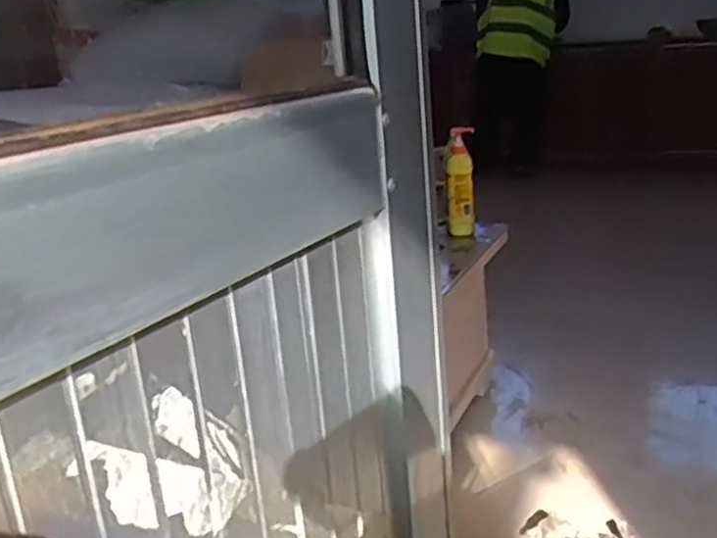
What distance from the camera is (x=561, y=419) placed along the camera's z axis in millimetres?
1862

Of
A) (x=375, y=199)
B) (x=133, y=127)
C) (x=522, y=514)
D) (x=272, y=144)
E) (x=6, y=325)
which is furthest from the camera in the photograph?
(x=522, y=514)

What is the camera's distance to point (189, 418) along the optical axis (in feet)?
1.115

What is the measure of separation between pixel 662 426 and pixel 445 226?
749 mm

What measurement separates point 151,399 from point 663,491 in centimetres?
152.7

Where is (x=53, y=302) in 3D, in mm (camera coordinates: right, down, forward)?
(-105, 11, 265)

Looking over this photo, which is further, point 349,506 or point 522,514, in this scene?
point 522,514

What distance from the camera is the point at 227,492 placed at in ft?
1.208

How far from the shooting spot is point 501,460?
168.7cm

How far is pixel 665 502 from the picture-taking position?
158.3 cm

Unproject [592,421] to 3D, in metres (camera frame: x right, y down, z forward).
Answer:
(0.614, 0.402, 1.922)

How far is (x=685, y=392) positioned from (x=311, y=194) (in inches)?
67.73

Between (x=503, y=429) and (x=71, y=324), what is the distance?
1703 mm

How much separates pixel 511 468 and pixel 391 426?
1230 mm

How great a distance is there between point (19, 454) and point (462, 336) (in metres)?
1.709

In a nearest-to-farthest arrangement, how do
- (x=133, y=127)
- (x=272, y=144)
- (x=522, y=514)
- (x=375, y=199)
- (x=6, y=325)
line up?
(x=6, y=325), (x=133, y=127), (x=272, y=144), (x=375, y=199), (x=522, y=514)

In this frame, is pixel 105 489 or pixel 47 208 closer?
pixel 47 208

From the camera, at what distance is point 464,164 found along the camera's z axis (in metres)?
1.788

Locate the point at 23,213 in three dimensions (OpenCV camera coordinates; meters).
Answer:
(-0.109, -0.018, 0.252)

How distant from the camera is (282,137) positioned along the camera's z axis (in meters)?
0.372

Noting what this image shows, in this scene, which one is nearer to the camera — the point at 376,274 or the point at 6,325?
the point at 6,325

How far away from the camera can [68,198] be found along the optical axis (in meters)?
0.265

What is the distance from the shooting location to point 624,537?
1.365 meters
